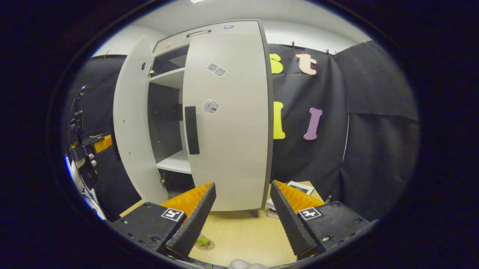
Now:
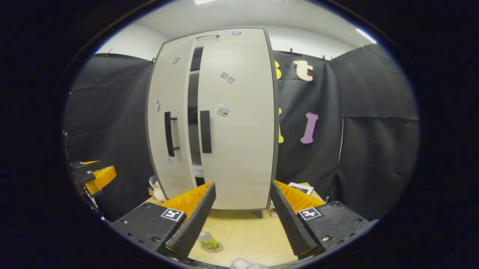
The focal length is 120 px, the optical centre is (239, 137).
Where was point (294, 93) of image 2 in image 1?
[297, 87]
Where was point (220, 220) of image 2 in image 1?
[214, 219]
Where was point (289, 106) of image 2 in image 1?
[292, 101]
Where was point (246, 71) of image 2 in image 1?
[237, 63]
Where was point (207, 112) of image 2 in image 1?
[193, 108]
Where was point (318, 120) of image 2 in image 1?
[322, 116]
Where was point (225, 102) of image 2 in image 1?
[213, 96]
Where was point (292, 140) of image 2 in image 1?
[295, 136]
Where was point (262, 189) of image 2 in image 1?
[257, 188]
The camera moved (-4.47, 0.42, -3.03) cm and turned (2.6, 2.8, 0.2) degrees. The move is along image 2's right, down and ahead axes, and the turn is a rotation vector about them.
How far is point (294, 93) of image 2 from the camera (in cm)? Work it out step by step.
Same point in image 1: (297, 87)
Lens distortion: too large to triangulate
Depth ~ 85.9 cm
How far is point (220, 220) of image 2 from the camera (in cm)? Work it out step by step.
Same point in image 1: (214, 219)
Lens distortion: too large to triangulate
Depth ~ 49.7 cm
